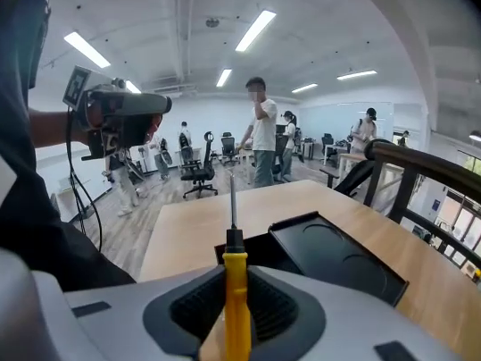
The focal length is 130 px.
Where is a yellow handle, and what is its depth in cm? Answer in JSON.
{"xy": [236, 315], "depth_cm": 9.4}
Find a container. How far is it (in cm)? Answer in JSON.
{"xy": [342, 256], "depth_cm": 18.5}
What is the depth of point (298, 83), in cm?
426.6
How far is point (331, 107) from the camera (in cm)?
382.6
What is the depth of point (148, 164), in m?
4.212
